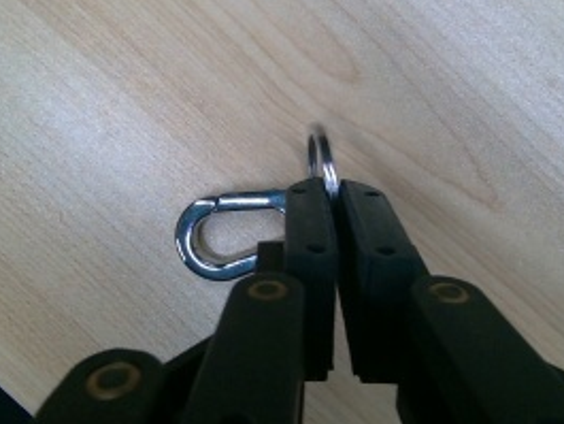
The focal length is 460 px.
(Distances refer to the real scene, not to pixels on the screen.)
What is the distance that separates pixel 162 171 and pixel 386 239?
7.2 cm

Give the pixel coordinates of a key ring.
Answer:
(322, 156)

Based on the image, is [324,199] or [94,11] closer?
[324,199]

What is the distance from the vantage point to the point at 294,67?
0.12 meters

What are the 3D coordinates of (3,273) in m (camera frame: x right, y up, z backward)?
(-0.081, -0.018, -0.135)

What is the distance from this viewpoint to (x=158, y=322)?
5.18 inches

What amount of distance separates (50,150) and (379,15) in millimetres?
97

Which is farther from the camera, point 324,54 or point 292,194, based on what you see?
point 324,54

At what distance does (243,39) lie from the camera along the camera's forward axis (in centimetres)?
12.2

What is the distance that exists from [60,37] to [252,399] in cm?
11.8

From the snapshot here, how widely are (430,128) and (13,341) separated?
132 millimetres

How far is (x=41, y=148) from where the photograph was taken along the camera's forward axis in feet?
0.43

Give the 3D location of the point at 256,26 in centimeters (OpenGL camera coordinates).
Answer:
(-0.7, 4.9, -12.2)

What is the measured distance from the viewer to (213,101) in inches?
4.91

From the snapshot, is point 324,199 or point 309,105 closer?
point 324,199

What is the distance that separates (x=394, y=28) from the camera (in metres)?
0.12

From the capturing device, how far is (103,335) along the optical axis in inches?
5.26

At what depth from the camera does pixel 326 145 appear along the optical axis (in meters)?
0.12
